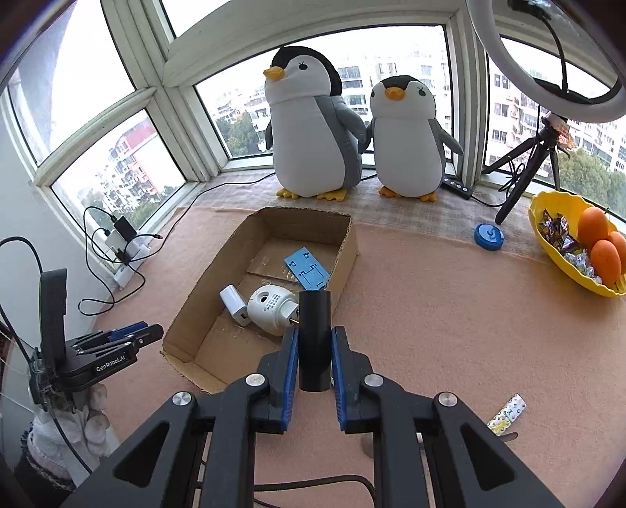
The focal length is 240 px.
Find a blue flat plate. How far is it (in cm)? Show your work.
Location: (308, 269)
Opposite edges: (296, 280), (318, 261)
Size in the image = sqrt((318 - 296)^2 + (280 - 261)^2) = 29 px
True size ≈ 3.9 cm
Depth = focal length * true size / size in the image = 240 * 3.9 / 29 = 32.3 cm
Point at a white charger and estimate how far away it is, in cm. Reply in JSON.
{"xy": [235, 306], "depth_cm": 28.9}
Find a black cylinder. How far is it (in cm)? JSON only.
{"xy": [314, 340], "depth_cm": 11.2}
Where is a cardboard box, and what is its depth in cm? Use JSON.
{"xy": [188, 309], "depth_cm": 28.5}
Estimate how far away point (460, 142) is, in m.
0.324
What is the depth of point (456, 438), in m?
0.047
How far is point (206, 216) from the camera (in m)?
0.532
